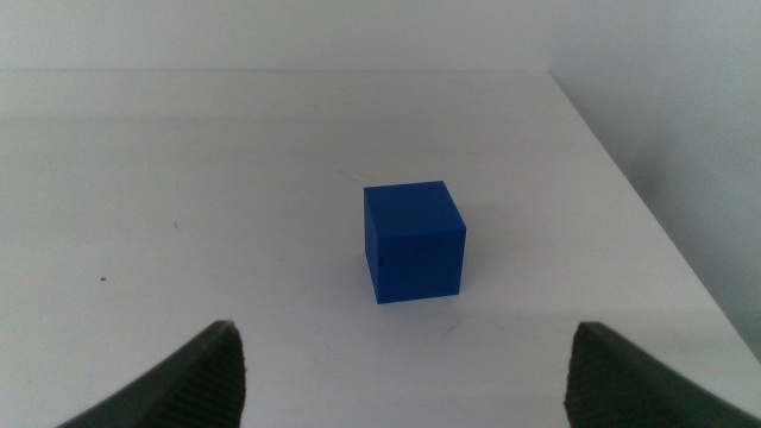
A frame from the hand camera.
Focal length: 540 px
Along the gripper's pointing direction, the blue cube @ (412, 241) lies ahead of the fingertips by 16.5cm.
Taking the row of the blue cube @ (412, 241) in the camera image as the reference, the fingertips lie below it.
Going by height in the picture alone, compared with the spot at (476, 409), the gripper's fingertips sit higher.
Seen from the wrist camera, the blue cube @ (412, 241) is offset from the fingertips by 1.1cm to the right.
